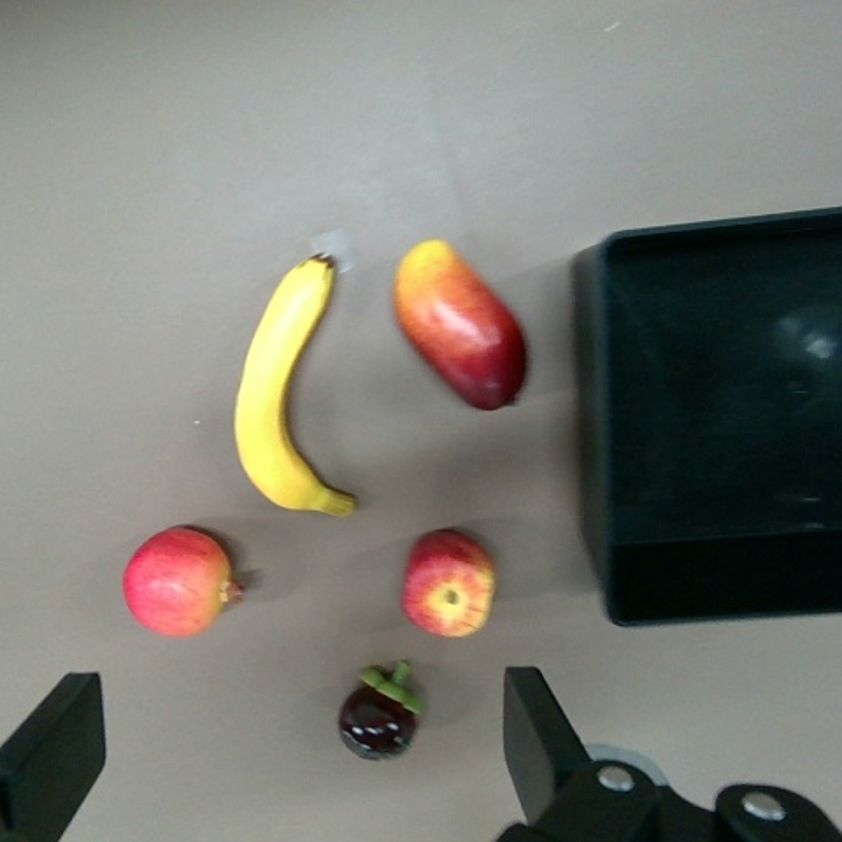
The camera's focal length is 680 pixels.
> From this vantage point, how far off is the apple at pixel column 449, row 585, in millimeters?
Approximately 472 millimeters.
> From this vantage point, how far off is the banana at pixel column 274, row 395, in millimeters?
Approximately 469 millimeters.
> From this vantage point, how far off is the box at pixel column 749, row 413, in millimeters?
Approximately 484 millimeters.
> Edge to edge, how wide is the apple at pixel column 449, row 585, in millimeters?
Approximately 62 millimeters.
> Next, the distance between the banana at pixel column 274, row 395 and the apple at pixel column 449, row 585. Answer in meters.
Approximately 0.179 meters.
